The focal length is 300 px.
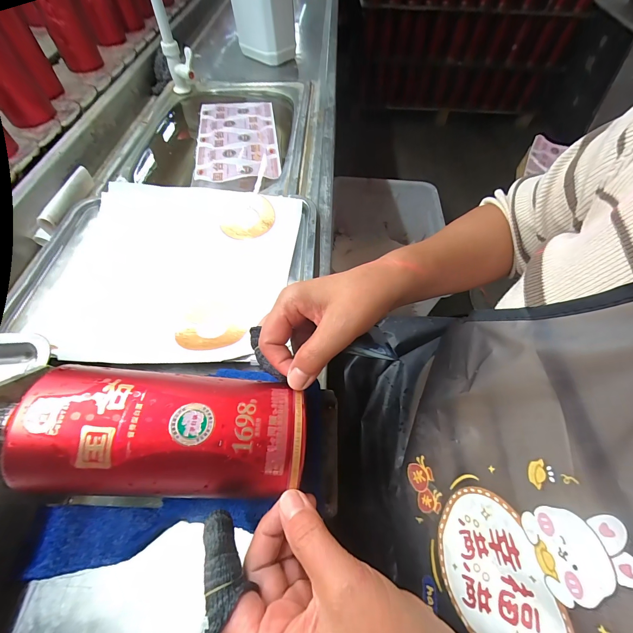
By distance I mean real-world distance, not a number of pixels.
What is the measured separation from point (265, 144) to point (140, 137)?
0.283m

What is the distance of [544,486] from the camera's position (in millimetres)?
165

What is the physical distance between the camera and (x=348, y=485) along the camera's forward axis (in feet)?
1.049

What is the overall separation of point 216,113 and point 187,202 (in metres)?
0.390

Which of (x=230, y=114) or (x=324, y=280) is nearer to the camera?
(x=324, y=280)

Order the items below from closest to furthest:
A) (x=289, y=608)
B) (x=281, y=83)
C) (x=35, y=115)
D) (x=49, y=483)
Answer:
(x=289, y=608), (x=49, y=483), (x=35, y=115), (x=281, y=83)

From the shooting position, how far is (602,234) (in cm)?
17.7

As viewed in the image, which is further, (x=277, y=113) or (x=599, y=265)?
(x=277, y=113)

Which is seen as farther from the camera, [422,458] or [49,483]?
[422,458]

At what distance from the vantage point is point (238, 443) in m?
0.193

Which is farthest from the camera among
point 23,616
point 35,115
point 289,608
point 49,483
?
point 35,115

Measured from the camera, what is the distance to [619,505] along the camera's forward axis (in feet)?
0.441

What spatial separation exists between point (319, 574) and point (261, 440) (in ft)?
0.249

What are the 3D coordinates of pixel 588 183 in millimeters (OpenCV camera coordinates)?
(196, -96, 218)

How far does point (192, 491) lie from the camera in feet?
0.652

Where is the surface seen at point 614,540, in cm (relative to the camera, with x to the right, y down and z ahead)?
(13.2, 9.9, 13.4)

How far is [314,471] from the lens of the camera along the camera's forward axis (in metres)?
0.264

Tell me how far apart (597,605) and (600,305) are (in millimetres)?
137

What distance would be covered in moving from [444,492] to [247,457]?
14.9 centimetres

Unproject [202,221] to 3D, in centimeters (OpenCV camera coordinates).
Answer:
(-17.5, -14.7, 46.6)

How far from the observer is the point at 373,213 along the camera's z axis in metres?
1.291

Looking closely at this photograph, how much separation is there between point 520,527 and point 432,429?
0.082m

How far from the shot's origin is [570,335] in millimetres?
164
